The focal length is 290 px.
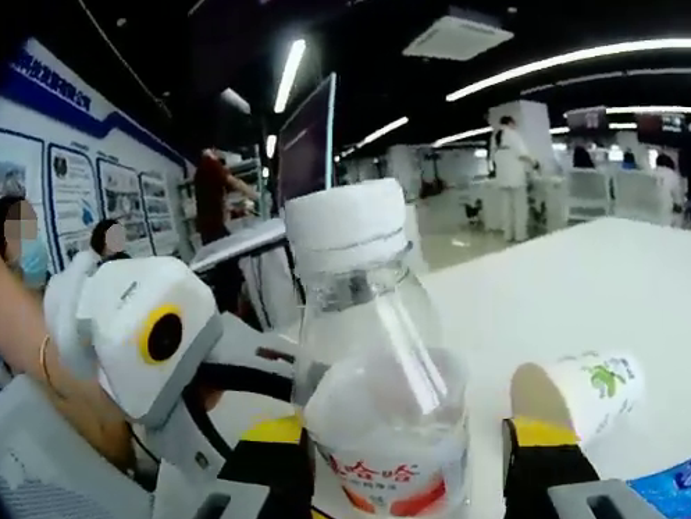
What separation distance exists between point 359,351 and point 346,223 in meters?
0.031

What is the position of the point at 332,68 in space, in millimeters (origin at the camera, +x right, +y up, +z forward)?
(-304, 2652, 3488)

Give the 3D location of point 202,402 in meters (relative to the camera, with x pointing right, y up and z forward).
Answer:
(-0.088, -0.079, 0.143)

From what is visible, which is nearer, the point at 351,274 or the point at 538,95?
the point at 351,274

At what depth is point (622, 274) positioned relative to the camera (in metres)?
0.308

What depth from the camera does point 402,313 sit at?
7.0cm

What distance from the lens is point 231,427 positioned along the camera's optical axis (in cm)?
24.0

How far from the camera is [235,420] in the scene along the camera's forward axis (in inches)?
9.87

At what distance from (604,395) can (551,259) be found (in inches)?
16.63

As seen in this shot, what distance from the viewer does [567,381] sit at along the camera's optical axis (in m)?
0.111

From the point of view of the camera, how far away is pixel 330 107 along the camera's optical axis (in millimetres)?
446

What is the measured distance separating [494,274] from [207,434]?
1.513 ft

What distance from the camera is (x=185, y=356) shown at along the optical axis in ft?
0.389

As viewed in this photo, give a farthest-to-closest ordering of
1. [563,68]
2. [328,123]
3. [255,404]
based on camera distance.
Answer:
1. [563,68]
2. [328,123]
3. [255,404]

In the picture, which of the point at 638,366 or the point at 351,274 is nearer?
the point at 351,274

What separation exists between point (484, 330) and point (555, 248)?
35.4cm

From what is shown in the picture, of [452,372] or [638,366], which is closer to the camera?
[452,372]

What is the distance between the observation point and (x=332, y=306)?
0.240 ft

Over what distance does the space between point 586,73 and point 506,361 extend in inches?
224.32

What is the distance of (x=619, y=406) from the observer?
0.097 metres

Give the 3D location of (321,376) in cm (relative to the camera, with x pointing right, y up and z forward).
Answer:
(-0.7, -3.2, 7.6)

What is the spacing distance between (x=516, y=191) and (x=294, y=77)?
296.6 cm

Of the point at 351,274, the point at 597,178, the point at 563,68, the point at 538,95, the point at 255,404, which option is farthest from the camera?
the point at 538,95
